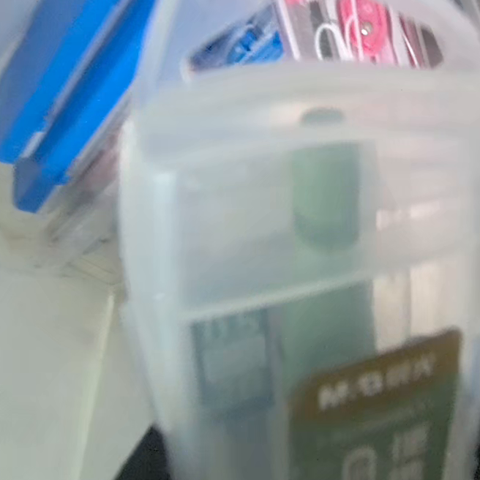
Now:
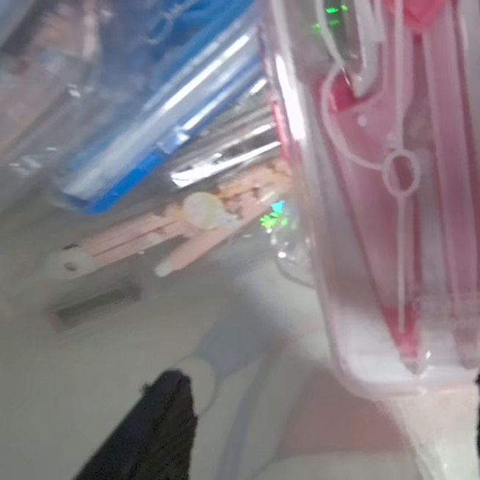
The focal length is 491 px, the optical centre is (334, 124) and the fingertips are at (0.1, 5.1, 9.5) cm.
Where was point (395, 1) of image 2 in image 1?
[357, 41]
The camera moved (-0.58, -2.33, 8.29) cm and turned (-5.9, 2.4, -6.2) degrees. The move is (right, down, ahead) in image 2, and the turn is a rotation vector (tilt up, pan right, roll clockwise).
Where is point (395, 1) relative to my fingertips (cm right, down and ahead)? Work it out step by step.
Same point in image 1: (357, 41)
Lens distortion: small
With the camera's turn undone = (357, 41) rotated by (5.9, -2.4, 6.2) degrees = (349, -10)
Disparity in x = 349 − 395 = -46 px
Pixels from centre = 349 − 334 = 15 px
Depth = (focal length × move right − pixels from centre × move ahead) ÷ disparity = (491 × (-0.58) − 15 × 8.29) ÷ (-46) = (-284.78 − 124.35) ÷ (-46) = -409.13 ÷ (-46) = 8.9 cm
Right of the camera = (x − centre x) × depth ÷ focal length = (395 − 334) × 8.9 ÷ 491 = 1.1 cm
Down from the camera = (y − centre y) × depth ÷ focal length = (1 − 124) × 8.9 ÷ 491 = -2.2 cm
From the fingertips = (right, down, depth) − fingertips = (1.1, -2.2, 8.9) − (0.1, 5.1, 9.5) = (1.0, -7.3, -0.6) cm
Between the fingers? no
